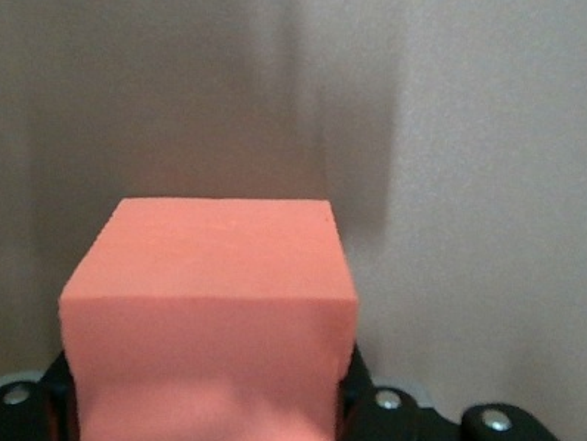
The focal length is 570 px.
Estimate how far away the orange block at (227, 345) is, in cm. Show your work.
Actual size ~ 5.9 cm
Edges: (65, 345), (351, 345)
Apparent size = 351 - 65 = 286 px
Distance = focal length * actual size / apparent size = 570 * 5.9 / 286 = 11.8 cm
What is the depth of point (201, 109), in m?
0.165
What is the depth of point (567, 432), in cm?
19.1
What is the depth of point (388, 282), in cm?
17.8
